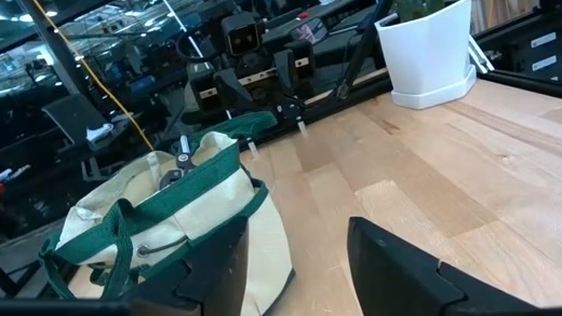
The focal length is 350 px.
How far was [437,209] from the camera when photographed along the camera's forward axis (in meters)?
0.356

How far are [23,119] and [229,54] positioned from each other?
12.340ft

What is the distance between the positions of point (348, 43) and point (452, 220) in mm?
797

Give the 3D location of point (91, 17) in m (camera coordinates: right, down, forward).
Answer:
(-1.816, -1.345, 3.284)

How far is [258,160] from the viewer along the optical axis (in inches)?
26.04

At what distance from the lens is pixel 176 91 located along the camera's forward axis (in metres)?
3.594

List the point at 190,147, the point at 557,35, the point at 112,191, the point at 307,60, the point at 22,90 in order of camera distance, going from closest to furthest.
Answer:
1. the point at 112,191
2. the point at 190,147
3. the point at 307,60
4. the point at 557,35
5. the point at 22,90

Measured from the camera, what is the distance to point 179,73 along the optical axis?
3560mm

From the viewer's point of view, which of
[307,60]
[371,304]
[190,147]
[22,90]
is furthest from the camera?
[22,90]

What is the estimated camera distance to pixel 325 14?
4.244ft

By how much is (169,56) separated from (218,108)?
3.310 metres

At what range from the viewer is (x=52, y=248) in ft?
0.923

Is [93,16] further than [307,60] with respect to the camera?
Yes

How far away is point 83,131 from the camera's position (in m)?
2.763

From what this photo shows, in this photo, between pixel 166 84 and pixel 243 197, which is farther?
pixel 166 84

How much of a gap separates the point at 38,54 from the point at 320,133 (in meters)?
3.613

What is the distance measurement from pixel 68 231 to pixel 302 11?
1.384 metres

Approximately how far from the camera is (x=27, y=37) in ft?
10.311

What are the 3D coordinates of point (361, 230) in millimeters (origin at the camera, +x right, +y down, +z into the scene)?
(21, 19, 94)

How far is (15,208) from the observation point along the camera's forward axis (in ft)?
11.304

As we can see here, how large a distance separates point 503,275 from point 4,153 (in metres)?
2.647

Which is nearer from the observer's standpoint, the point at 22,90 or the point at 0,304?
the point at 0,304

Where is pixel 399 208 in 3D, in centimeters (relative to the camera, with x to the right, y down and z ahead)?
(12.7, 5.5, 38.0)
